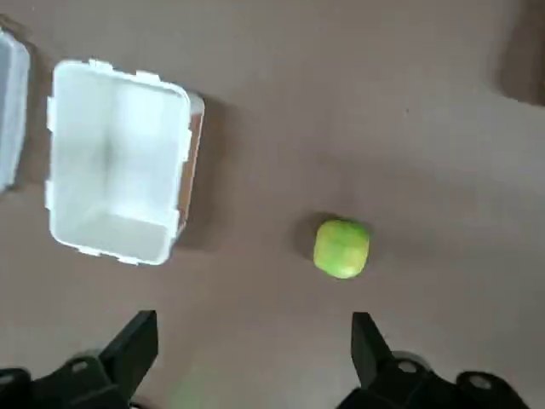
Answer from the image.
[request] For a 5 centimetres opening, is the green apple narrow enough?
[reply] No
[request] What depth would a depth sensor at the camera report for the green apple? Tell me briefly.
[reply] The camera is 44.0 centimetres from the green apple.
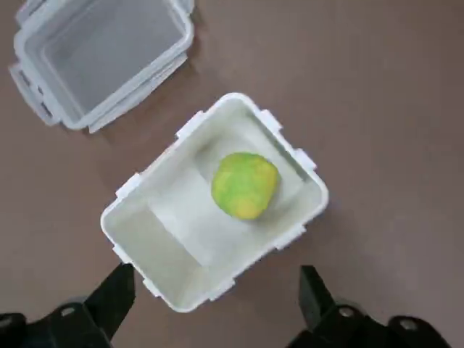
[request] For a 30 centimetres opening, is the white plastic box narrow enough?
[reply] Yes
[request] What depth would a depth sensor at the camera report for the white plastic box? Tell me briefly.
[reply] The camera is 29.2 centimetres from the white plastic box.
